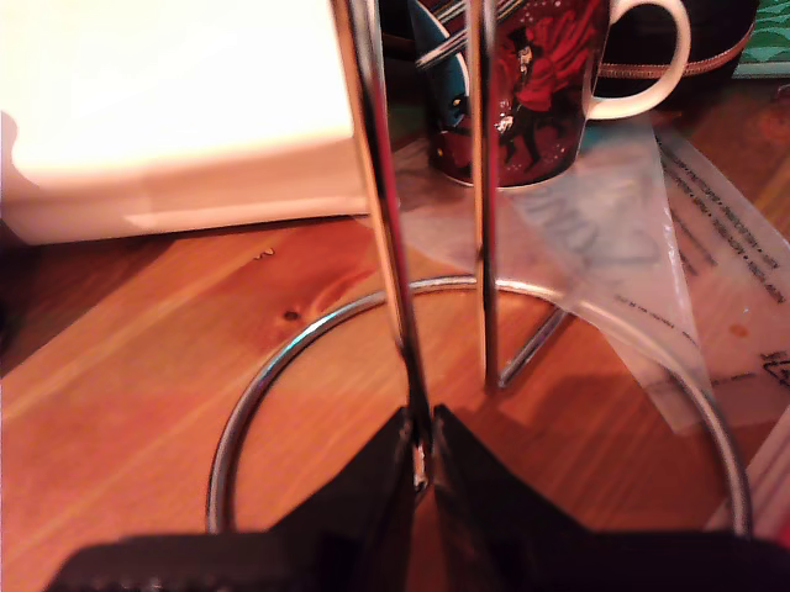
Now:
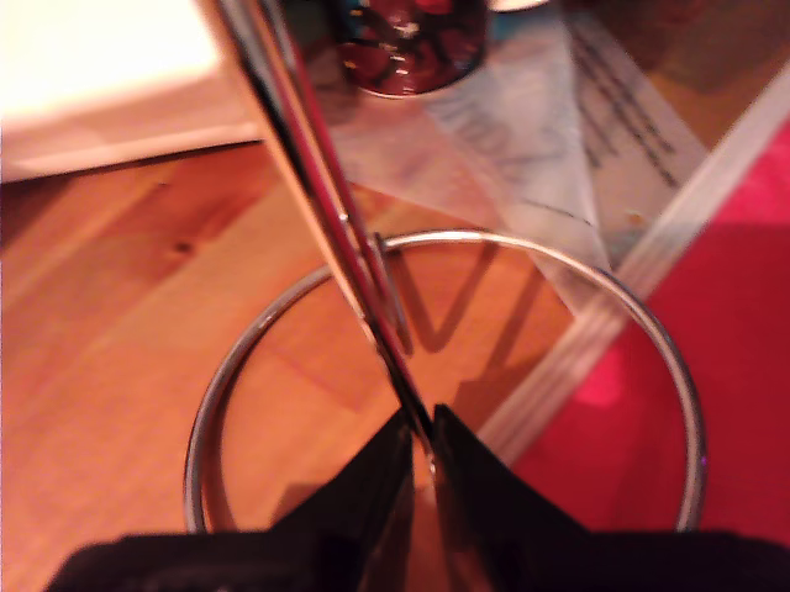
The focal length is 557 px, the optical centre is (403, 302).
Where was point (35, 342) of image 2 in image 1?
[126, 404]
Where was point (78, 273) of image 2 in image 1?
[177, 333]
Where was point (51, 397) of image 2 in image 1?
[143, 467]
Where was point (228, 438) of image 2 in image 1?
hidden
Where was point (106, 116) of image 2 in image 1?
[239, 175]
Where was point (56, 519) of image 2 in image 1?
out of view
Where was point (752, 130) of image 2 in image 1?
out of view
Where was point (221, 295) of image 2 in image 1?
[339, 366]
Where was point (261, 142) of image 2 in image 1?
[370, 219]
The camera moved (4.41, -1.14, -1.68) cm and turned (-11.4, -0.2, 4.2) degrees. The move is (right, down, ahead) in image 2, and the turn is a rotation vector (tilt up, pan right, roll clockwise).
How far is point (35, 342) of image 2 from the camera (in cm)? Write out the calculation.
Same point in image 1: (126, 404)
Lens distortion: small
With the camera's turn undone = (126, 404) rotated by (11.4, 0.2, -4.2) degrees = (138, 311)
Shift in x = 138 - 35 = 103 px
Pixels from centre = 138 - 403 = -265 px
Depth = (focal length * move right - pixels from centre * move ahead) / shift = (557 * 4.41 - (-265) * (-1.68)) / 103 = (2456.37 - 445.2) / 103 = 2011.17 / 103 = 19.5 cm
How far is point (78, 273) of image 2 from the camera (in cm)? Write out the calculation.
Same point in image 1: (177, 333)
Lens distortion: small
With the camera's turn undone = (177, 333) rotated by (11.4, 0.2, -4.2) degrees = (177, 238)
Shift in x = 177 - 78 = 99 px
Pixels from centre = 177 - 403 = -226 px
Depth = (focal length * move right - pixels from centre * move ahead) / shift = (557 * 4.41 - (-226) * (-1.68)) / 99 = (2456.37 - 379.68) / 99 = 2076.69 / 99 = 21.0 cm
